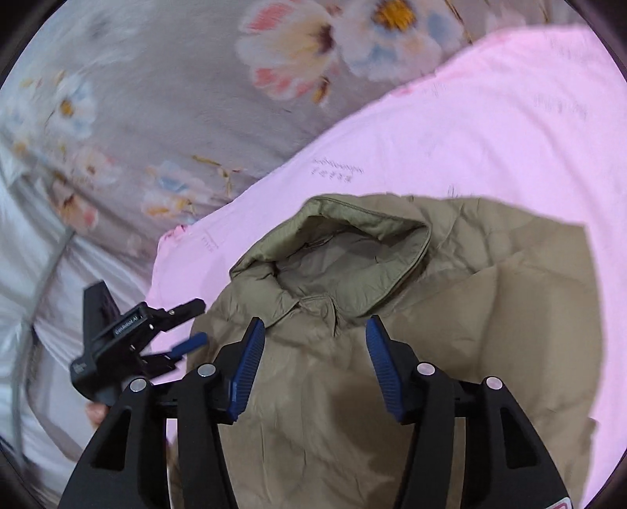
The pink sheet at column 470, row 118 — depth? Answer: 20.8 cm.
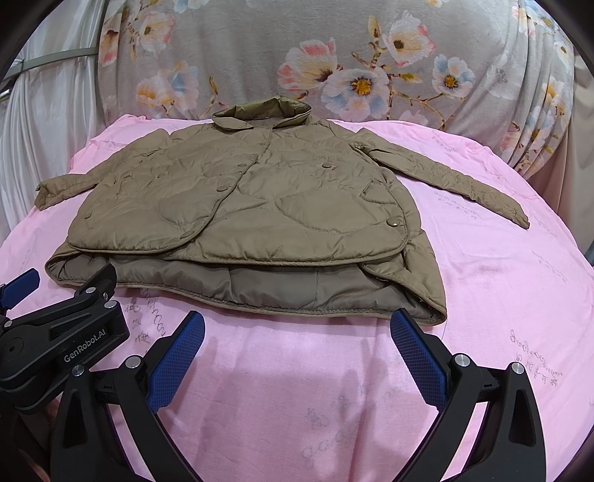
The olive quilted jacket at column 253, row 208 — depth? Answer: 21.9 cm.
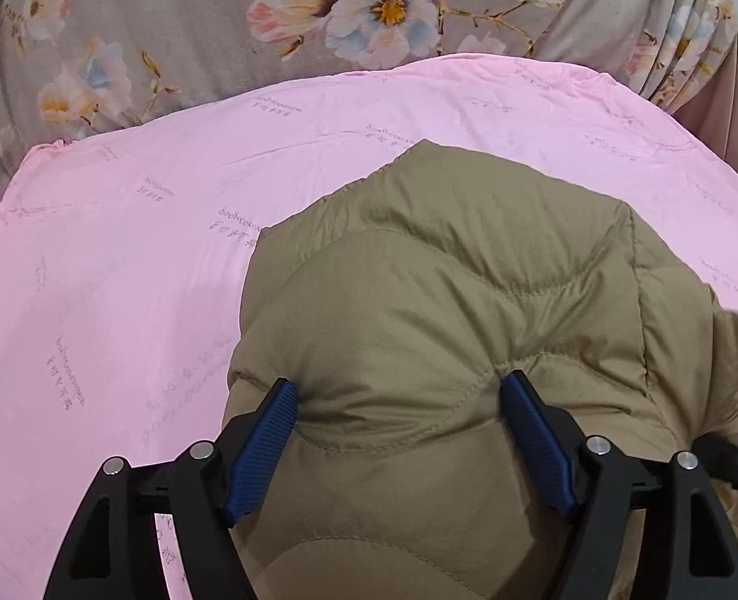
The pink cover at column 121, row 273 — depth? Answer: 28.9 cm.
